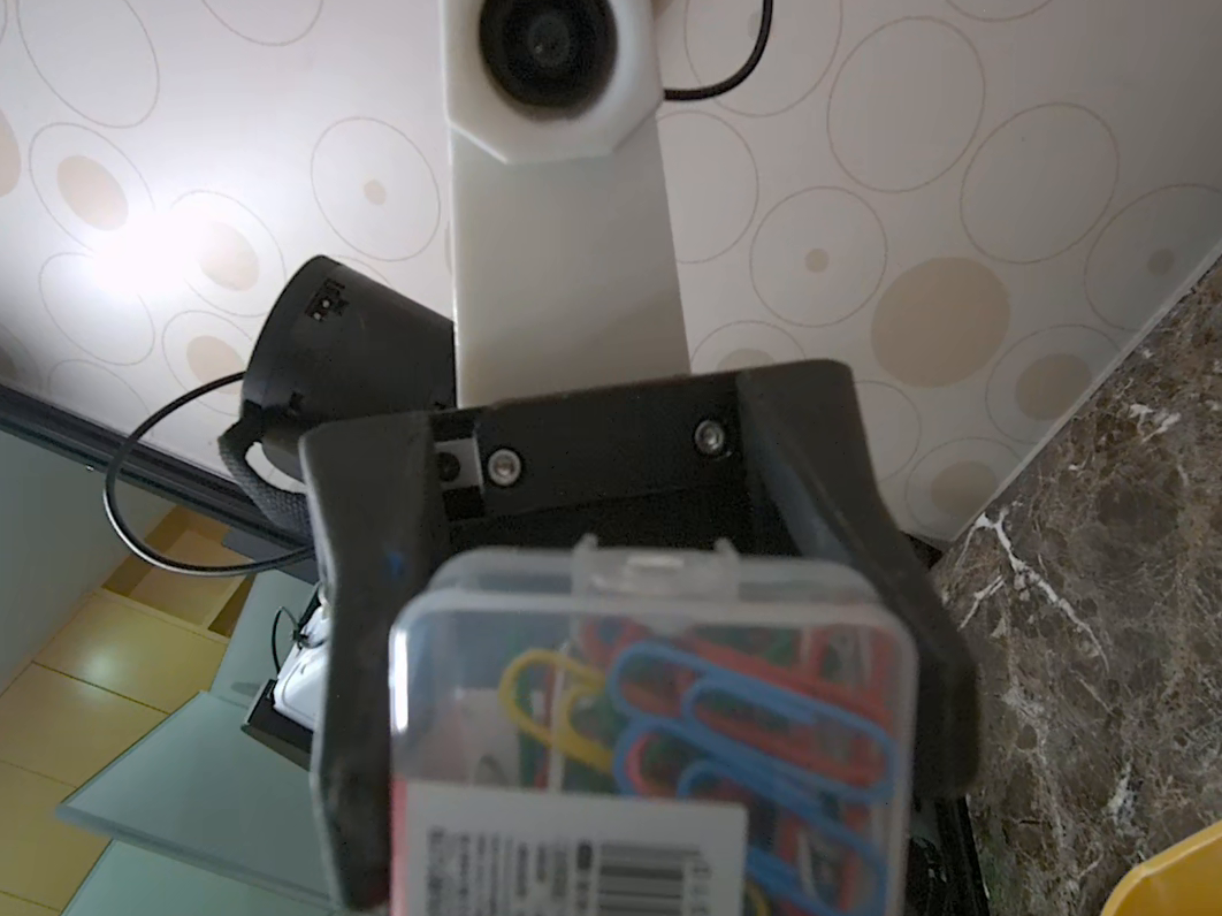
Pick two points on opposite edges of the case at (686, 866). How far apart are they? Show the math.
True size ~ 4.7 cm
Edges: (394, 866), (902, 866)
Size in pixels = 902 - 394 = 508 px
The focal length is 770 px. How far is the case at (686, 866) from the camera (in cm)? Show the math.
Distance = focal length * true size / size in pixels = 770 * 4.7 / 508 = 7.1 cm
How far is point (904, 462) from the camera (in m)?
0.691
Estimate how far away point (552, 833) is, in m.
0.071
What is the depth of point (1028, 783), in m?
0.479
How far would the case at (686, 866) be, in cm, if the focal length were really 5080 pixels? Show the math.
Distance = focal length * true size / size in pixels = 5080 * 4.7 / 508 = 47.0 cm
